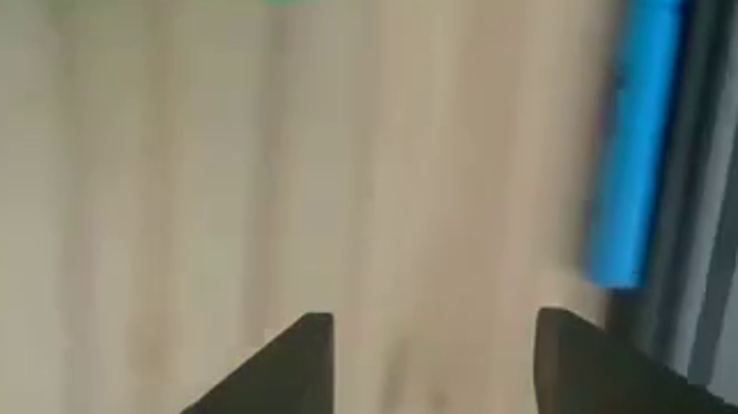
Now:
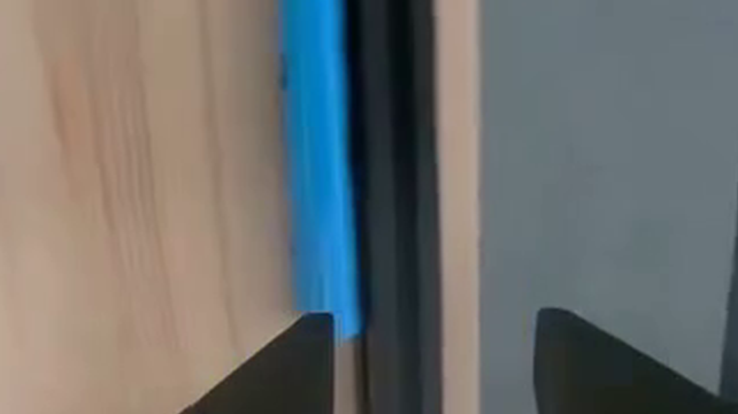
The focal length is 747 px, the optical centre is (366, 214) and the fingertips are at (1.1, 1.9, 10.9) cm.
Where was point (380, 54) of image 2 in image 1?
[693, 74]
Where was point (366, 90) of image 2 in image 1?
[677, 100]
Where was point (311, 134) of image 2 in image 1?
[635, 127]
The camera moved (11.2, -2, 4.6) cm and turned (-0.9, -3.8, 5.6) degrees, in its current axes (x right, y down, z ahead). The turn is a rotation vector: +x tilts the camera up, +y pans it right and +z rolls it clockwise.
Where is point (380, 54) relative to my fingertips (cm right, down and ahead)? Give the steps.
In image 1: (693, 74)
Lens distortion: small
Corrected for the turn = (693, 74) rotated by (0.9, 3.8, -5.6) degrees = (738, 22)
Parallax in x = 738 - 380 = 358 px
Pixels from centre = 738 - 366 = 372 px
Depth = (focal length · move right - pixels from centre · move ahead) / parallax = (747 · 11.2 - 372 · 4.6) / 358 = (8366.4 - 1711.2) / 358 = 6655.2 / 358 = 18.6 cm
Right of the camera = (x - centre x) · depth / focal length = (380 - 366) · 18.6 / 747 = 0.3 cm
Down from the camera = (y - centre y) · depth / focal length = (54 - 214) · 18.6 / 747 = -4.0 cm
Offset = (right, down, depth) - fingertips = (0.3, -4.0, 18.6) - (1.1, 1.9, 10.9) = (-0.8, -5.9, 7.7) cm
Between the fingers? no
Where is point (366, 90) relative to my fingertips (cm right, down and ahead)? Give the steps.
In image 1: (677, 100)
Lens distortion: small
Corrected for the turn = (677, 100) rotated by (0.9, 3.8, -5.6) degrees = (724, 51)
Parallax in x = 724 - 366 = 358 px
Pixels from centre = 724 - 366 = 358 px
Depth = (focal length · move right - pixels from centre · move ahead) / parallax = (747 · 11.2 - 358 · 4.6) / 358 = (8366.4 - 1646.8) / 358 = 6719.6 / 358 = 18.8 cm
Right of the camera = (x - centre x) · depth / focal length = (366 - 366) · 18.8 / 747 = 0.0 cm
Down from the camera = (y - centre y) · depth / focal length = (90 - 214) · 18.8 / 747 = -3.1 cm
Offset = (right, down, depth) - fingertips = (0.0, -3.1, 18.8) - (1.1, 1.9, 10.9) = (-1.1, -5.0, 7.9) cm
Between the fingers? no
